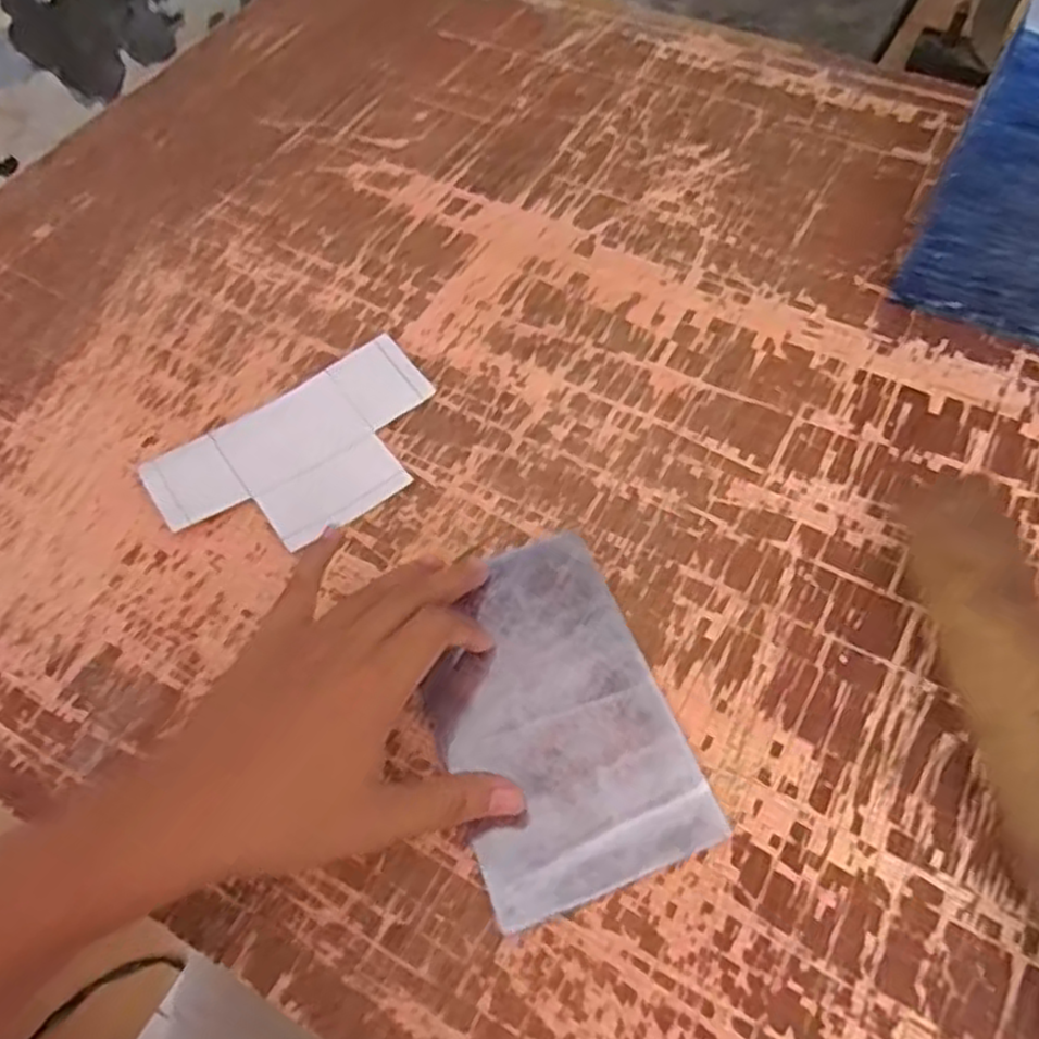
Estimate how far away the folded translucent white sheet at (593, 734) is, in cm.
38.7
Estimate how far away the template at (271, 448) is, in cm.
46.5
